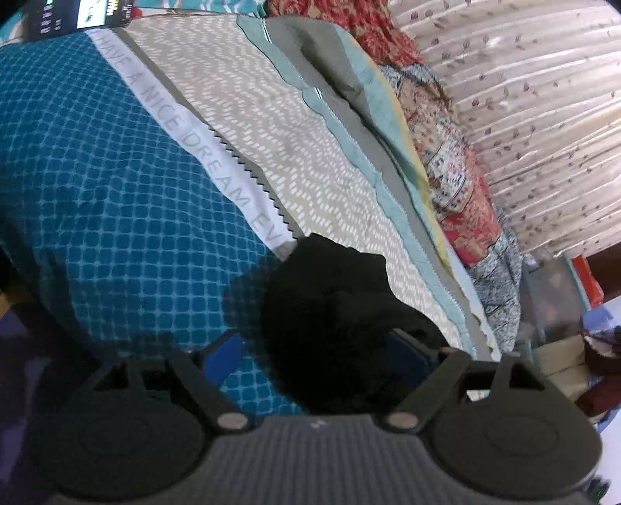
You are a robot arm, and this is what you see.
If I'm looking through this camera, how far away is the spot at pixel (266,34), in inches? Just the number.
17.3
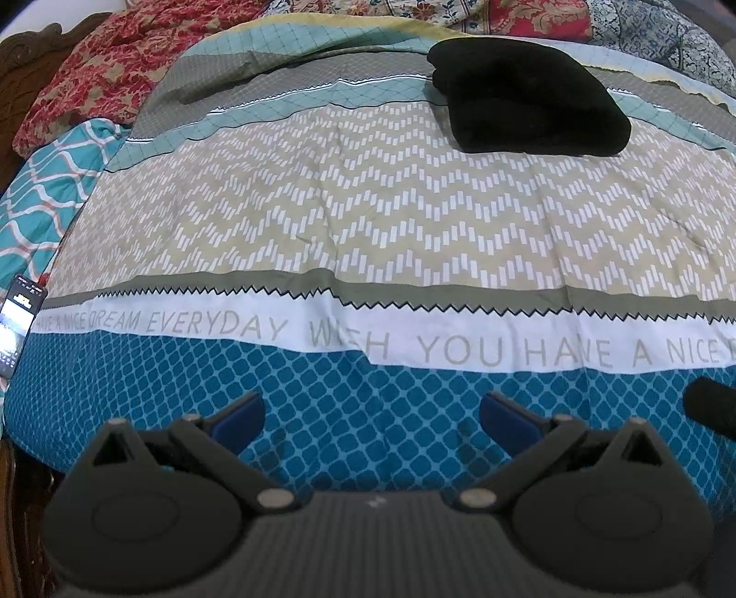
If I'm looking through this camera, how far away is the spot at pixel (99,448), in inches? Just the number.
2.5
